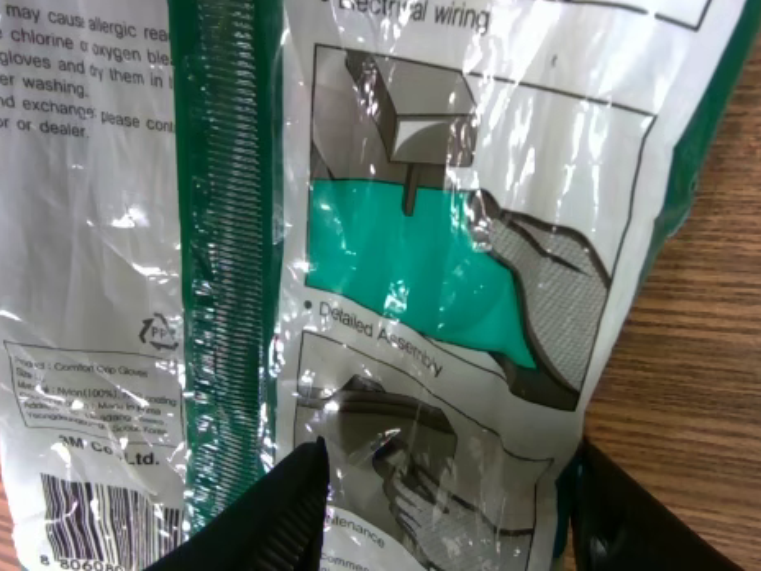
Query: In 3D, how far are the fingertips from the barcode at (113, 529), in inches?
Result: 3.3 in
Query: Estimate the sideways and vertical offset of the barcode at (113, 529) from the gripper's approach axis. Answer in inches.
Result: 3.0 in to the left; 1.3 in down
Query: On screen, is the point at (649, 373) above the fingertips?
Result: yes
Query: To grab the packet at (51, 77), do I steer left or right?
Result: left
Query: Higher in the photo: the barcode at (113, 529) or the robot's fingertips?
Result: the robot's fingertips
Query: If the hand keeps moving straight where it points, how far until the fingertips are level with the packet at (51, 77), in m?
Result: 0.020 m
